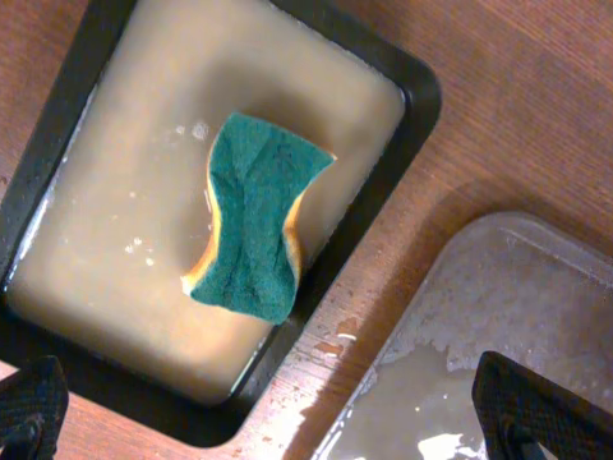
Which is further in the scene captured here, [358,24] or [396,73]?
[396,73]

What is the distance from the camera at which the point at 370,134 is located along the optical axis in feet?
0.883

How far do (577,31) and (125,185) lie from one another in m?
0.302

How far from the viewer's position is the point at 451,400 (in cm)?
32.4

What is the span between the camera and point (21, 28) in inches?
9.23

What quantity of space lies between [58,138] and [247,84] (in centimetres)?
11.9

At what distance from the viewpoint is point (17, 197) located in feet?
0.759

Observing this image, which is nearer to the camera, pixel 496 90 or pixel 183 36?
pixel 183 36

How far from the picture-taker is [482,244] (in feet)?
0.969

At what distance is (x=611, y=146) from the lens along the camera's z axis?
292 mm

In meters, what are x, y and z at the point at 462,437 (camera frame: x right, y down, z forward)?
(0.122, 0.163, 0.334)

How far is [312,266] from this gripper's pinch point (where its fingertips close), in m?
0.190

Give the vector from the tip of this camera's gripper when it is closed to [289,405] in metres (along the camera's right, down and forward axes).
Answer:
(-0.005, 0.098, 0.217)

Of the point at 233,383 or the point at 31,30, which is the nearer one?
the point at 31,30

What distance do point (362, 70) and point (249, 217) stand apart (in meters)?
0.114

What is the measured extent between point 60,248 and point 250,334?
0.463 feet

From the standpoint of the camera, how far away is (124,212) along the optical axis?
26.2 centimetres

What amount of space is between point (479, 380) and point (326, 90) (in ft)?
0.672

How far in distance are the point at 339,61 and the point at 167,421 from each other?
256 millimetres

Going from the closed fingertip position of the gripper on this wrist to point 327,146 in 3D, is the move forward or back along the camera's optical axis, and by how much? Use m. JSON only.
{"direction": "forward", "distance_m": 0.173}

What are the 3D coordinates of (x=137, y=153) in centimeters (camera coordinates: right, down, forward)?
(-10.8, -4.8, 25.5)

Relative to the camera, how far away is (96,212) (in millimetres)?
260

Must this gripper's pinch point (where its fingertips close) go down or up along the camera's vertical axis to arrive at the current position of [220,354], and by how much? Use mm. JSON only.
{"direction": "down", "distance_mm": 55}

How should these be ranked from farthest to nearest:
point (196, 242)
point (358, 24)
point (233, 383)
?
point (233, 383) → point (196, 242) → point (358, 24)

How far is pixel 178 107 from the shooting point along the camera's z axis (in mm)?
252

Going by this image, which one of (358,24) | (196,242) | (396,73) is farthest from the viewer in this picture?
(196,242)

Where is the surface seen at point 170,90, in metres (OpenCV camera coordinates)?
(-0.084, -0.086, 0.249)
